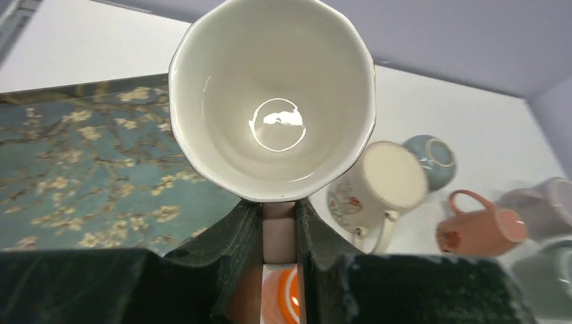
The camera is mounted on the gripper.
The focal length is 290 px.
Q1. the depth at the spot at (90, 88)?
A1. ~16.5 in.

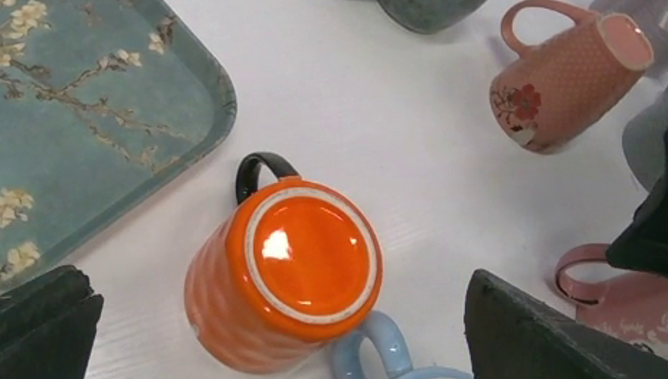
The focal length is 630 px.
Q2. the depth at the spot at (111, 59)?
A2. ~15.2 in.

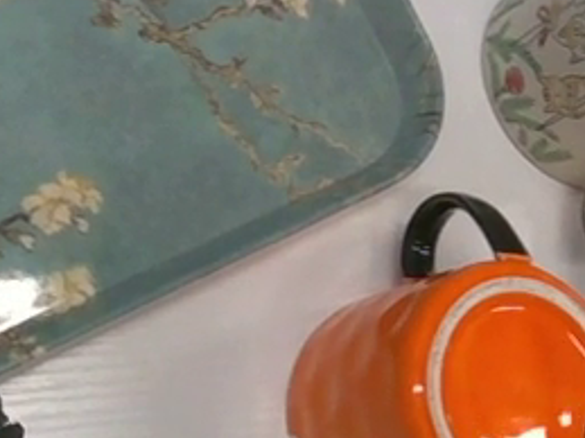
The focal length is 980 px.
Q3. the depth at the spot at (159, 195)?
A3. ~13.7 in.

